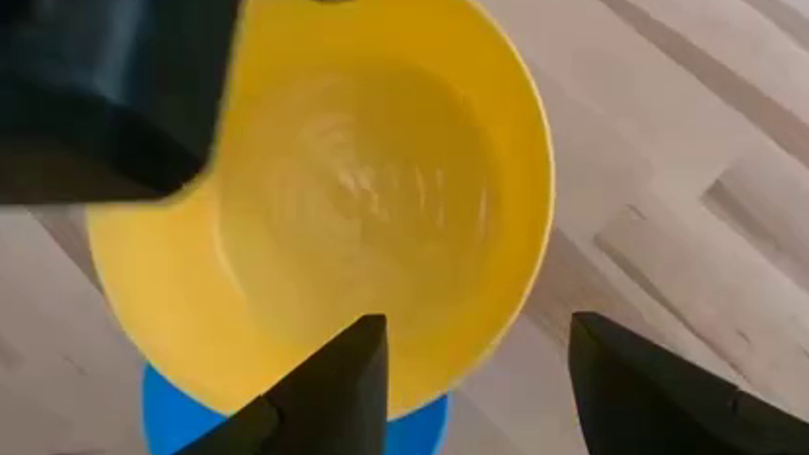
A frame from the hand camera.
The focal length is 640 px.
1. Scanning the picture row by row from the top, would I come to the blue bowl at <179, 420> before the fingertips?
No.
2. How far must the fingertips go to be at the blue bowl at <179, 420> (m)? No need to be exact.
About 0.19 m from the blue bowl at <179, 420>.
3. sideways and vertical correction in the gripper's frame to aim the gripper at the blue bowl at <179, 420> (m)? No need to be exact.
The gripper should go 0.11 m left and 0.11 m down.
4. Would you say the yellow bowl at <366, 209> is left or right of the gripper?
Hmm, left.
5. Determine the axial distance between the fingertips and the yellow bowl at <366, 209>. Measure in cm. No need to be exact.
The yellow bowl at <366, 209> is 8 cm ahead.
